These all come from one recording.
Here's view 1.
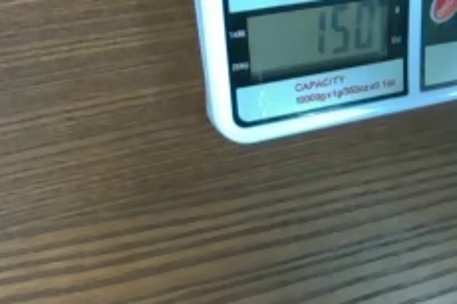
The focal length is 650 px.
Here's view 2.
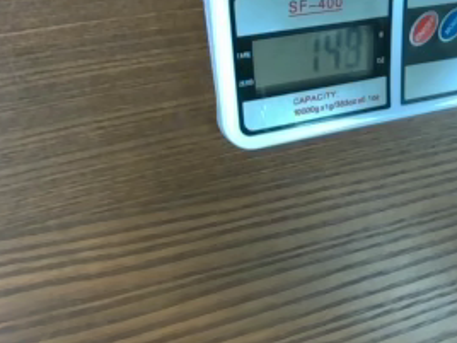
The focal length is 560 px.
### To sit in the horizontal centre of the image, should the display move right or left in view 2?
left

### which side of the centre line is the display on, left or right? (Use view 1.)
right

